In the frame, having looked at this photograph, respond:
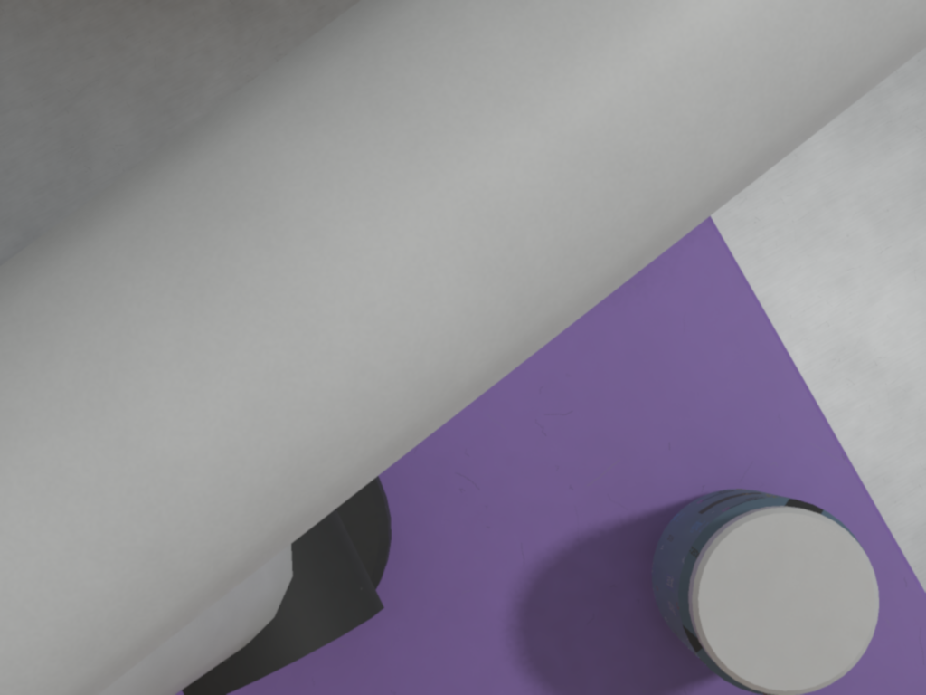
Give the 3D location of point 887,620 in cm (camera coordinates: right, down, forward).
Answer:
(18.8, 12.1, 76.0)

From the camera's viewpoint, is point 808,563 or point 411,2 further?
point 808,563

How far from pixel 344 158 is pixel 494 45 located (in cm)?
2.7

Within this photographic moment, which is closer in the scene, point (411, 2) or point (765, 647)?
point (411, 2)

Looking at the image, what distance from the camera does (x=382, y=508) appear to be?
730 millimetres

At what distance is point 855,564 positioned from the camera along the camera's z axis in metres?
0.641

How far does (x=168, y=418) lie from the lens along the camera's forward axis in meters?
0.239

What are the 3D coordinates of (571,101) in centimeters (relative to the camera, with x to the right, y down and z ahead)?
(1.6, -3.5, 24.7)

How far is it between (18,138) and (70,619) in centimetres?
149.7

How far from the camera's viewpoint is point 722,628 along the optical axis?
2.100ft

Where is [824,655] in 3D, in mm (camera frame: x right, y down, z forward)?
(135, 115, 640)

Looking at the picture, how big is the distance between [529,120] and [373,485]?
1.623 ft

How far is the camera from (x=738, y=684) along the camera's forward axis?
658 millimetres

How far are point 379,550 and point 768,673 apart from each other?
6.98 inches

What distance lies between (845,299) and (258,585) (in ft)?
3.898

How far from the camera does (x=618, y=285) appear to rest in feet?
0.901

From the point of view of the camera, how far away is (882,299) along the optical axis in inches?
65.40

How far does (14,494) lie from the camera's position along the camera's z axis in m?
0.236

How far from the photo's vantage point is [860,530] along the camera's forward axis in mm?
762

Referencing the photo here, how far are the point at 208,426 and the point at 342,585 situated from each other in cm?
38.0
